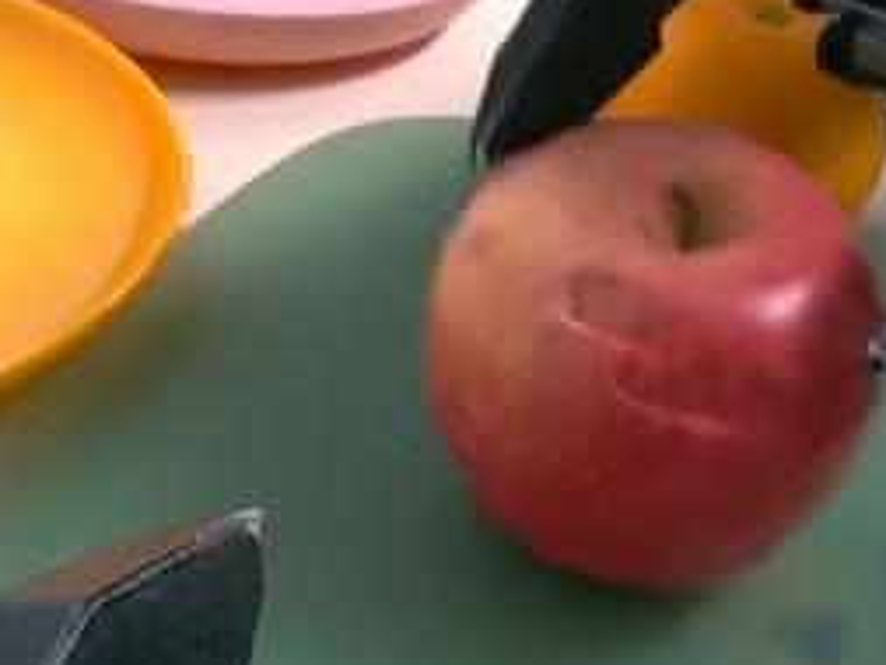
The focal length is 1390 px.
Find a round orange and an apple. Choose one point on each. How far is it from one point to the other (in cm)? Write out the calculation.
Round orange: at (737, 68), depth ≈ 31.1 cm
Apple: at (653, 292), depth ≈ 20.5 cm
Gap across the image ≈ 6.6 cm
Depth gap = 31.1 - 20.5 = 10.6 cm
Total distance = sqrt(gap across the image^2 + depth gap^2) = sqrt(6.6^2 + 10.6^2) = 12.5 cm
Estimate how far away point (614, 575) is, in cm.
23.0
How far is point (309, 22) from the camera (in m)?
0.359
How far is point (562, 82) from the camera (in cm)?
24.4
